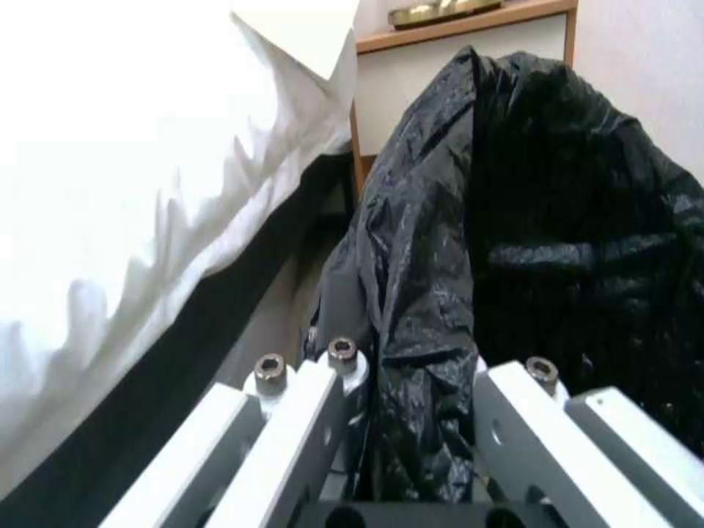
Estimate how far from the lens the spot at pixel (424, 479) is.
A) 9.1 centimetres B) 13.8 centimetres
A)
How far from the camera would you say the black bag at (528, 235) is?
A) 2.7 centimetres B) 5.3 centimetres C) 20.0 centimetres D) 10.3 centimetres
C)
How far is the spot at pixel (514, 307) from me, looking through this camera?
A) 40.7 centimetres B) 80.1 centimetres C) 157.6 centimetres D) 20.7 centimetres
D)
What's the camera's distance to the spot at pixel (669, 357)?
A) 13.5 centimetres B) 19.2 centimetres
B)
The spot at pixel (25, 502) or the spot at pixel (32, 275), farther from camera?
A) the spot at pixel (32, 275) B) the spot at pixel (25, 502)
B)
